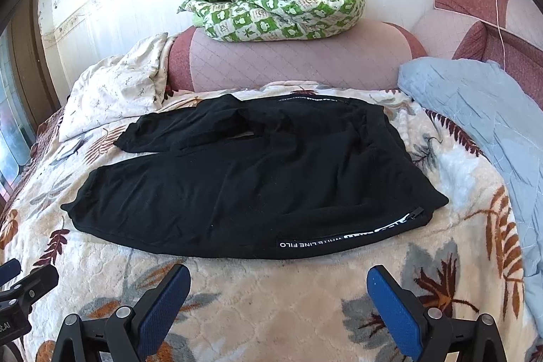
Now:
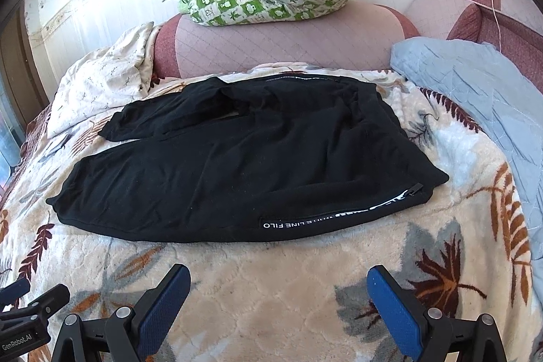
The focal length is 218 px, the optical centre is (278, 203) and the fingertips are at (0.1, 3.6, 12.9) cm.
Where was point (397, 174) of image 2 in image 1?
[401, 197]
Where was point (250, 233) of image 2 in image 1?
[268, 251]
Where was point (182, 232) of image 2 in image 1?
[204, 248]
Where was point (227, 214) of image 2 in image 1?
[246, 233]
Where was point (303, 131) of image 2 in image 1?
[315, 154]
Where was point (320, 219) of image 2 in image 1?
[330, 240]
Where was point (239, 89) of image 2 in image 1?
[256, 111]
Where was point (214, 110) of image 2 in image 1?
[231, 129]
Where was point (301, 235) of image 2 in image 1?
[313, 254]
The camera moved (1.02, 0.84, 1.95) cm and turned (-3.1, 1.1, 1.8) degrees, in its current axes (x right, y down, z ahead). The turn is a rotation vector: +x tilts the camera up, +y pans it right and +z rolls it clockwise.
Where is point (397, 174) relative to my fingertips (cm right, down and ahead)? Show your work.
Match in image 1: (401, 197)
Lens distortion: too large to triangulate
Estimated depth ~ 20.1 cm
Right of the camera ~ 12.4 cm
Down from the camera ~ -3.0 cm
From the fingertips = (right, down, depth) - fingertips = (12.4, -3.0, 20.1) - (0.1, 3.6, 12.9) = (12.3, -6.6, 7.2) cm
If I closed now, would that point be between the fingertips? no
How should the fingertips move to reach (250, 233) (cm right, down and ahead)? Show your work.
Match in image 1: (268, 251)
Lens distortion: small
Without the rotation = (268, 251) rotated by (3.1, -1.1, -1.8) degrees = (265, 239)
Shift in x = 265 - 250 = 15 px
Pixels from centre = 265 - 278 = -13 px
Depth = (focal length * move right - pixels from centre * move ahead) / shift = (218 * 1.02 - (-13) * 1.95) / 15 = (222.36 - (-25.35)) / 15 = 247.71 / 15 = 16.5 cm
Right of the camera = (x - centre x) * depth / focal length = (250 - 278) * 16.5 / 218 = -2.1 cm
Down from the camera = (y - centre y) * depth / focal length = (233 - 203) * 16.5 / 218 = 2.3 cm
From the fingertips = (right, down, depth) - fingertips = (-2.1, 2.3, 16.5) - (0.1, 3.6, 12.9) = (-2.2, -1.3, 3.6) cm
If I closed now, would that point be between the fingertips? no
